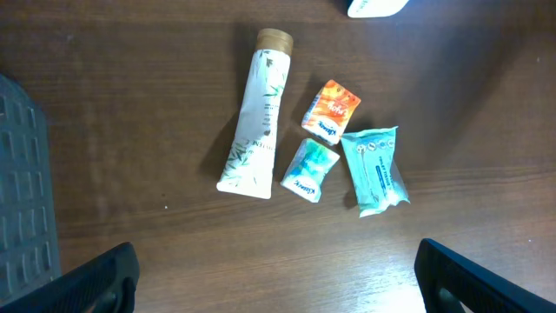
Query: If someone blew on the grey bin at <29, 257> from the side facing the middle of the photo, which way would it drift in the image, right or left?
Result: Left.
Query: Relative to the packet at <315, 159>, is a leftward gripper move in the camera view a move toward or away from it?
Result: Away from.
